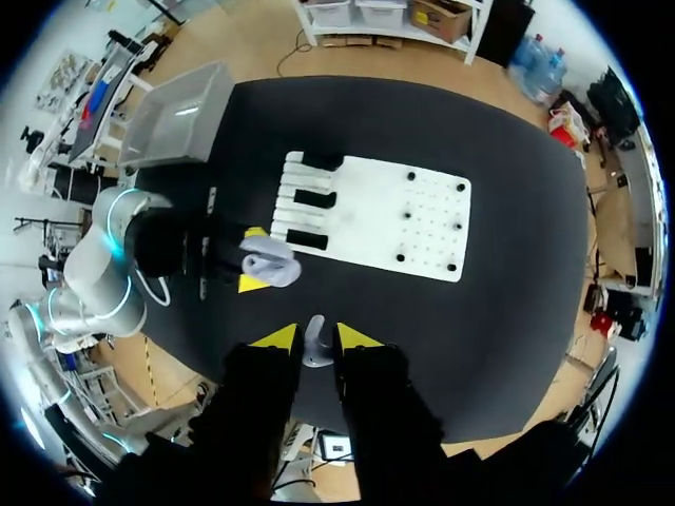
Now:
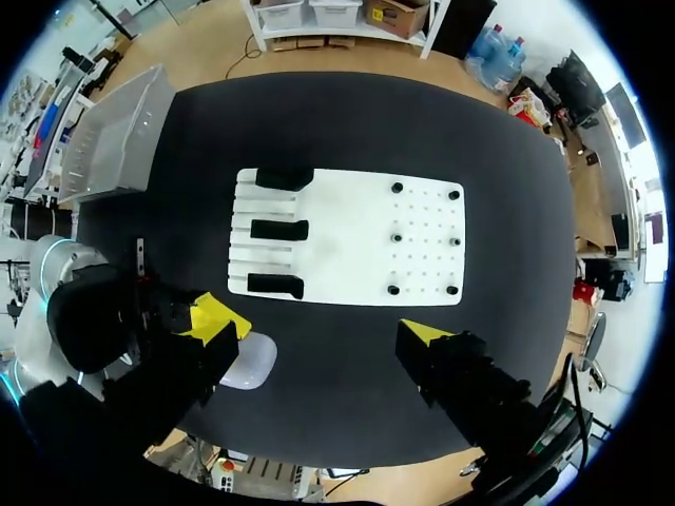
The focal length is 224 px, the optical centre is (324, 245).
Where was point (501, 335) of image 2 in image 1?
[498, 323]
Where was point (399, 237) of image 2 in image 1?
[409, 216]
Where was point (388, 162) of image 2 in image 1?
[407, 156]
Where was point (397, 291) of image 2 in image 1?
[403, 259]
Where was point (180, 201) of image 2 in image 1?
[237, 172]
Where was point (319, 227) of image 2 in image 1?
[344, 200]
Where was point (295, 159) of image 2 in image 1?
[333, 147]
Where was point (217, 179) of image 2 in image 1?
[269, 157]
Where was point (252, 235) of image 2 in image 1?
[294, 201]
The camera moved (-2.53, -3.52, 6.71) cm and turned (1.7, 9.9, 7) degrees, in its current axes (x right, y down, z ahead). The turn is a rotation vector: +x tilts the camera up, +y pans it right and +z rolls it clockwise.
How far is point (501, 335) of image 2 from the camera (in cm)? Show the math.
In image 1: (498, 323)
Lens distortion: too large to triangulate
Estimated depth ≈ 24.3 cm
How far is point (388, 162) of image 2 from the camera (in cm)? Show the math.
In image 1: (407, 156)
Lens distortion: too large to triangulate
Estimated depth ≈ 26.0 cm
